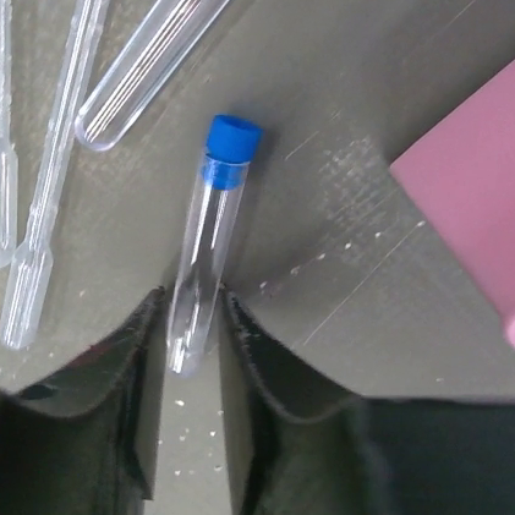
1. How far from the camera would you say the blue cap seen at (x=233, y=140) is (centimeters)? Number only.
12.0
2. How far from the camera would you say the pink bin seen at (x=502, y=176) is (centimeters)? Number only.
8.5
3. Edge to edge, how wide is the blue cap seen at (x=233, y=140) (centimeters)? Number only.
1.3
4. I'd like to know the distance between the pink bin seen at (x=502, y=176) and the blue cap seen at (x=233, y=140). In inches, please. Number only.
2.3
